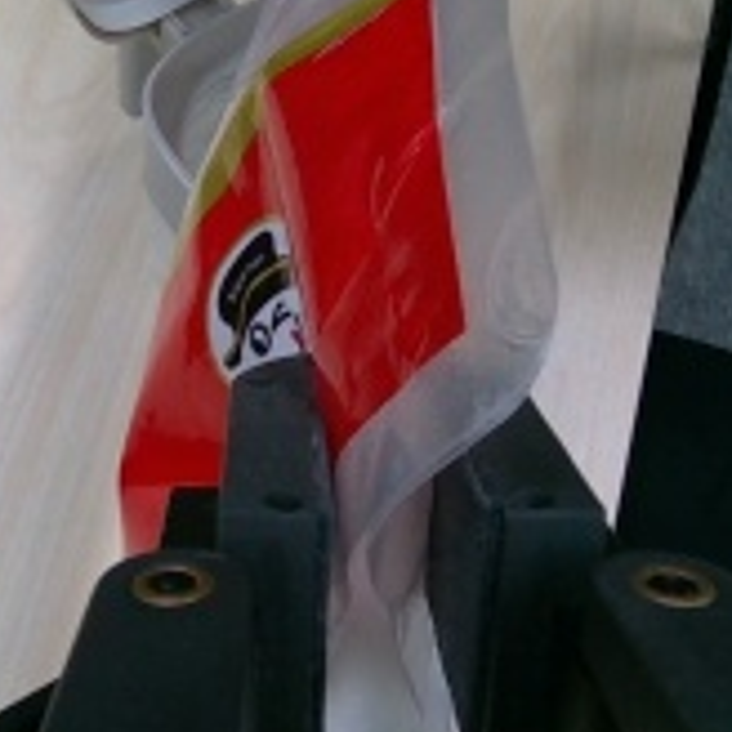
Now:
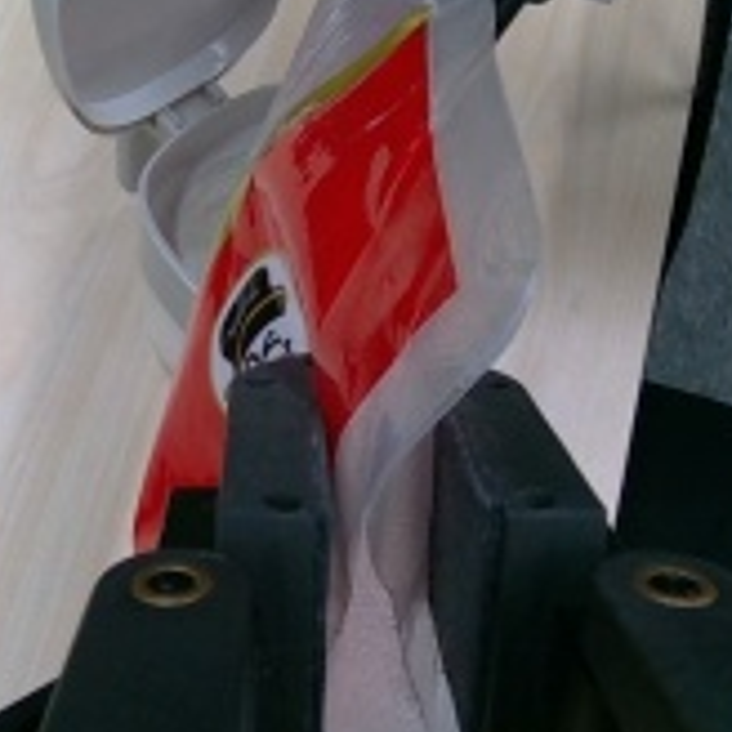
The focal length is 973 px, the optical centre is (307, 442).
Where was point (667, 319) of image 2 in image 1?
[672, 285]
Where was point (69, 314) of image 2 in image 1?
[69, 244]
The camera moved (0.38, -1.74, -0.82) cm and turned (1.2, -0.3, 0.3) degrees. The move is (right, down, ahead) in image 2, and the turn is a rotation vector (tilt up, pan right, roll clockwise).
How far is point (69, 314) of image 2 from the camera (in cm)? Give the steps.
In image 1: (69, 244)
Lens distortion: small
Without the rotation = (69, 244) rotated by (-1.2, 0.3, -0.3) degrees = (74, 267)
Shift in y = 267 − 314 = -47 px
Pixels from centre = 267 − 442 = -175 px
Depth = (focal length × move down − pixels from centre × move ahead) / shift = (973 × (-1.74) − (-175) × (-0.82)) / (-47) = (-1693.02 − 143.5) / (-47) = -1836.52 / (-47) = 39.1 cm
